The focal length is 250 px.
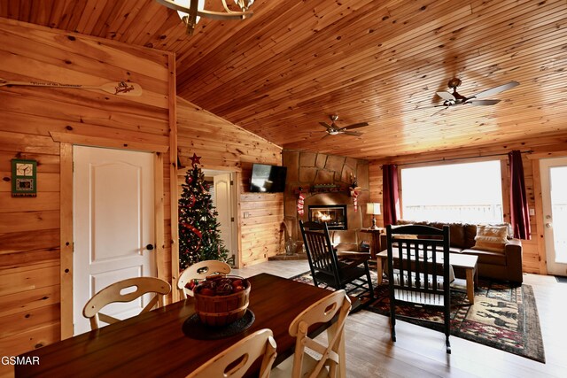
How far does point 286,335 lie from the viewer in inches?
47.9

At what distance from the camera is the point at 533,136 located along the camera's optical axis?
15.4ft

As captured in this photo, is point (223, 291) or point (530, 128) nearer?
point (223, 291)

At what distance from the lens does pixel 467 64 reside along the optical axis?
2.78m

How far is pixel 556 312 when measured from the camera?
298 centimetres

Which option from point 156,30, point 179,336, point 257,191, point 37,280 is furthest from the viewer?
point 257,191

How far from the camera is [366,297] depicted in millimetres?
3506

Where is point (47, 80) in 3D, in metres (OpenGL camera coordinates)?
(-2.12, 0.98, -2.29)

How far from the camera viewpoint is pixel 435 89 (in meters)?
3.33

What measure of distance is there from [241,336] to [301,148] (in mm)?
5293

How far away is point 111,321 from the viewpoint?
1.55m

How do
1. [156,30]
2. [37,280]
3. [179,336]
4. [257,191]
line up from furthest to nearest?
[257,191] → [156,30] → [37,280] → [179,336]

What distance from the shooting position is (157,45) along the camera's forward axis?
113 inches

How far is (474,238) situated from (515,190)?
138 centimetres

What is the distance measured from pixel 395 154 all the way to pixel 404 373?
541cm

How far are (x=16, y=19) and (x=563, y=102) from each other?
618cm

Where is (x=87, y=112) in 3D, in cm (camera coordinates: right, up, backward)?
(-190, 74, -247)

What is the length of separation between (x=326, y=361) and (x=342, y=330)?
0.21 m

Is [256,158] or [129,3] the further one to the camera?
[256,158]

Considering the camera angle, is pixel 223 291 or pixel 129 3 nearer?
pixel 223 291

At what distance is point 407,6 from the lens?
2197 millimetres

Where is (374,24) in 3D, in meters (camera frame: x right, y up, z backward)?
(0.86, 1.57, -2.42)

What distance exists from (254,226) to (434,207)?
4.74m
